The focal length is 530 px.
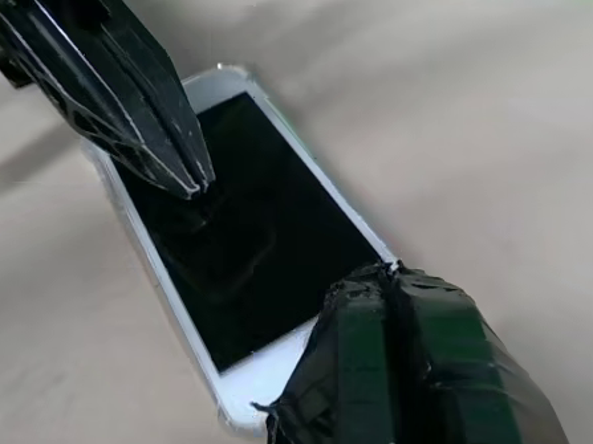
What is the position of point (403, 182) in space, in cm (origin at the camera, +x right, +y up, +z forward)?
(3.3, 1.2, 15.7)

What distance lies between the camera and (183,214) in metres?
0.158

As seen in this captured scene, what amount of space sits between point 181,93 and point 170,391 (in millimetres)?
83

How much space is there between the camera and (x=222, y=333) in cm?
13.9

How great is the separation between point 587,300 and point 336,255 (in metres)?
0.068

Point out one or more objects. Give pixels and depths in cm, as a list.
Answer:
- phone [244, 239]: 15.2 cm

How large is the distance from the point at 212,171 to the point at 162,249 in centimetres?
2.7

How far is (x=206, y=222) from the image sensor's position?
0.512 feet

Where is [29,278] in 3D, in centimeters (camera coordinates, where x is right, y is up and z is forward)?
(-7.7, -1.7, 15.6)

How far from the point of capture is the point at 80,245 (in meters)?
0.158

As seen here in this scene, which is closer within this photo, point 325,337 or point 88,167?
point 325,337

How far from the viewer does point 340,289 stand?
0.087 meters

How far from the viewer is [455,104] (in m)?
0.173

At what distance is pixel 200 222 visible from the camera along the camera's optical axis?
156mm

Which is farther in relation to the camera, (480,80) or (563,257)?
(480,80)

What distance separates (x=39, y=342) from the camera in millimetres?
145

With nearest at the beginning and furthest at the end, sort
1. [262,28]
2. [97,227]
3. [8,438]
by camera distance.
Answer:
[8,438] < [97,227] < [262,28]

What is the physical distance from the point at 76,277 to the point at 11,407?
3.8 cm
